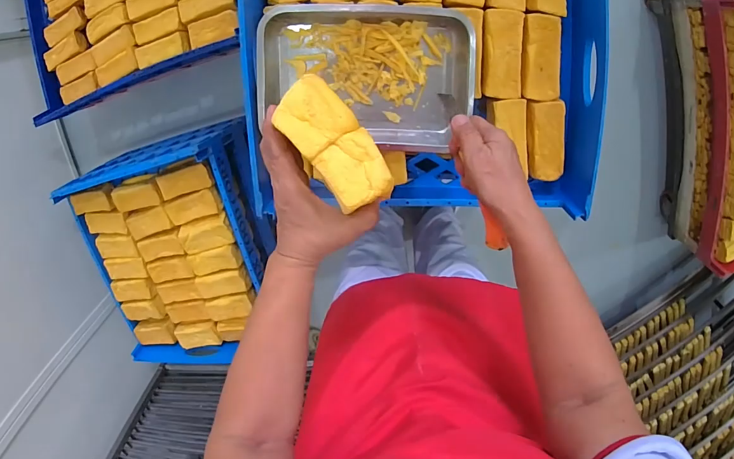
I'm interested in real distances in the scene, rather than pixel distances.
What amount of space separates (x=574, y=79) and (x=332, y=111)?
0.481 m

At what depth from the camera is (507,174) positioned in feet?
1.166

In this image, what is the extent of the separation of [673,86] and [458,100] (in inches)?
33.49

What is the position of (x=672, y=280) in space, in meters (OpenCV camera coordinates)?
(1.197, 0.216, 1.167)

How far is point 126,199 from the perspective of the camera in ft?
2.574

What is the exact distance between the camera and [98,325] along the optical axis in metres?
1.000

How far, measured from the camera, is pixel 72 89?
727 mm

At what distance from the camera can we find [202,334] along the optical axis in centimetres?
95.2

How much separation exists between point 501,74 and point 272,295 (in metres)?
0.459

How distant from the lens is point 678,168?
89.8cm

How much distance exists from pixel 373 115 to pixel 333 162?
0.901ft

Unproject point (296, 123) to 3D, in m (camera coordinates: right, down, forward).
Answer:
(-0.060, -0.091, 0.321)

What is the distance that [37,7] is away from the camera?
2.018 feet

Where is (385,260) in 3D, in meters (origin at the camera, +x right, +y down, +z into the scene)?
(0.039, 0.066, 0.842)

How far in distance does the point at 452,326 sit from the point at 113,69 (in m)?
0.908

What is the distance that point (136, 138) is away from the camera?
1012mm

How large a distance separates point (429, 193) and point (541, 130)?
220 mm

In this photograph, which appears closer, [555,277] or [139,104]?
[555,277]

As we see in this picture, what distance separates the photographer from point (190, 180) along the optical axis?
0.752 m
